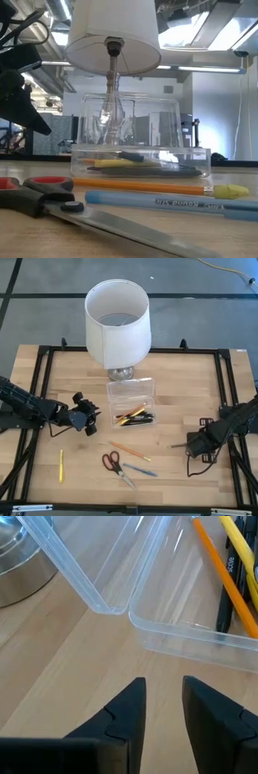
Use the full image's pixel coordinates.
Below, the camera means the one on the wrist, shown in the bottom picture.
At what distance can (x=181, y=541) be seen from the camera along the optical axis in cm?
24.3

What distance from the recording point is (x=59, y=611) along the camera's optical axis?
0.219 m

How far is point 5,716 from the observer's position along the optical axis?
0.174 meters

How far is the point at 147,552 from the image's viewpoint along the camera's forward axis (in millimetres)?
235

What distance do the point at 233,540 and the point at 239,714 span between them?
0.618 ft

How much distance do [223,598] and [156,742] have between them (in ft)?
0.389

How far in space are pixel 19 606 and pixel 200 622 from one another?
161 millimetres

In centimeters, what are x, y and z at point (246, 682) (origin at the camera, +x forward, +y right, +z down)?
(16.3, 7.8, 2.4)

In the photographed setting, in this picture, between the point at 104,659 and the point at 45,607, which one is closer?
the point at 104,659

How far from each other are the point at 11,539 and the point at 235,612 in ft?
0.634

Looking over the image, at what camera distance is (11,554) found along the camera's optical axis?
0.686 feet

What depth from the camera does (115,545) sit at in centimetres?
25.3

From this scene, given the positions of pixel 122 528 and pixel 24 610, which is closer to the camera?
pixel 24 610

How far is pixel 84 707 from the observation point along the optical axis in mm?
169

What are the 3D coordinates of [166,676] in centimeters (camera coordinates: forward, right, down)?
(17.3, 2.6, 2.2)

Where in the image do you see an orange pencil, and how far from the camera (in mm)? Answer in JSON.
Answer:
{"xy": [226, 577], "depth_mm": 197}

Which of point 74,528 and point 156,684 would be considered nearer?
point 156,684

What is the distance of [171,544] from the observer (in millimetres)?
243
